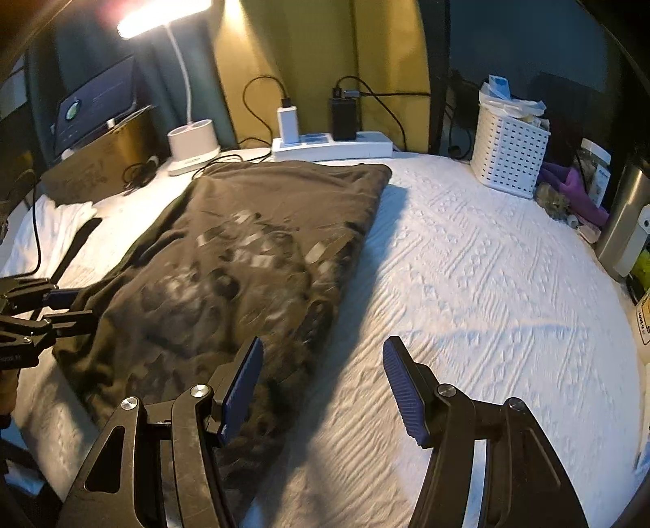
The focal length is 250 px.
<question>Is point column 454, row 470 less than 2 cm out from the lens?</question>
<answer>nope</answer>
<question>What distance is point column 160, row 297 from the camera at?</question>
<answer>15.0 cm</answer>
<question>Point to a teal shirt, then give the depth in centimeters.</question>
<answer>I'd need a view that shows the teal shirt, and this one doesn't.</answer>
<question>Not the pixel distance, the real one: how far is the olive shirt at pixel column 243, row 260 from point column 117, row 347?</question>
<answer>12.0 cm</answer>
